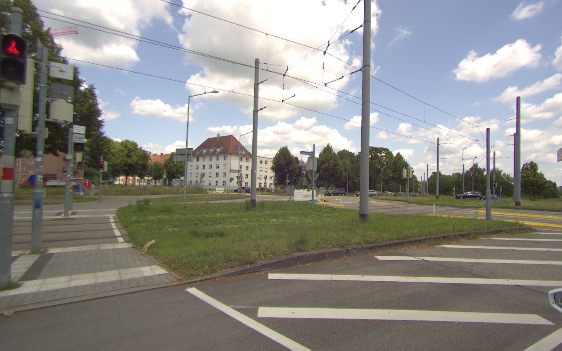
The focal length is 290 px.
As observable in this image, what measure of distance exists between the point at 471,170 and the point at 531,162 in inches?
532

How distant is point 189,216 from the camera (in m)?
11.4

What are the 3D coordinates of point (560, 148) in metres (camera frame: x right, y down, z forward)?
(18.70, -1.92, 19.46)

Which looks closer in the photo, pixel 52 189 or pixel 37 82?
pixel 37 82

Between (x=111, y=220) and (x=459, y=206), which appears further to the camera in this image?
(x=459, y=206)

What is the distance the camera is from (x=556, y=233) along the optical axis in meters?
9.19

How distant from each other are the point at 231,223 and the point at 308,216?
160 inches

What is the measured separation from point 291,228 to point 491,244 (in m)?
5.02

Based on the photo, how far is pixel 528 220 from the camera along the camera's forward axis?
478 inches

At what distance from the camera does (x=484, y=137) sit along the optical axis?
11142 millimetres

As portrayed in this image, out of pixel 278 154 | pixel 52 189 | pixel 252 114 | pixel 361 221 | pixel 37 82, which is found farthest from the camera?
pixel 278 154

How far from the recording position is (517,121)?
23.5 metres

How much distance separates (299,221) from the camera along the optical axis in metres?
10.2

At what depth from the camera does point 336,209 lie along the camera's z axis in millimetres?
15324

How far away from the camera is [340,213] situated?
1408 cm

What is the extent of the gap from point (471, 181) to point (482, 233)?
84726 millimetres

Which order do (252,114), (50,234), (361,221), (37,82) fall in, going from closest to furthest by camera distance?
(37,82), (50,234), (361,221), (252,114)

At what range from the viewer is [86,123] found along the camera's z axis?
76.8 feet

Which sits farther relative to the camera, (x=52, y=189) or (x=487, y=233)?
(x=52, y=189)

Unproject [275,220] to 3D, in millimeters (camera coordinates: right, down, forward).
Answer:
(-283, 1560, 10952)

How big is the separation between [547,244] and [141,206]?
48.3 feet

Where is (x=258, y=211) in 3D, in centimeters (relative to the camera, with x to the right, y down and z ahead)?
(-119, 157, 1380)

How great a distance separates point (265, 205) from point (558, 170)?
1992 cm
